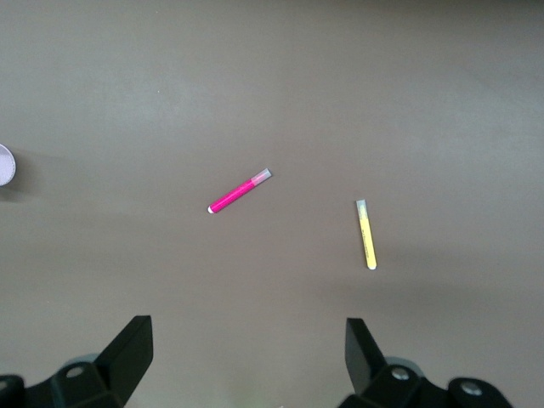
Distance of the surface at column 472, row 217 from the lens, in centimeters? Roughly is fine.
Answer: about 60 cm
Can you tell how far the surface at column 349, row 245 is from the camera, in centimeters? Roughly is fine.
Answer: about 62 cm
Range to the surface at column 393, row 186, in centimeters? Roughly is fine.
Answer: about 60 cm
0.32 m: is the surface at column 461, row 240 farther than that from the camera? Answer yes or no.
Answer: yes
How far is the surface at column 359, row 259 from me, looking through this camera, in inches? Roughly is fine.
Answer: about 24 in
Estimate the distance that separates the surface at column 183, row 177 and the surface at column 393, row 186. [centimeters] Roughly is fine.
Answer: about 39 cm
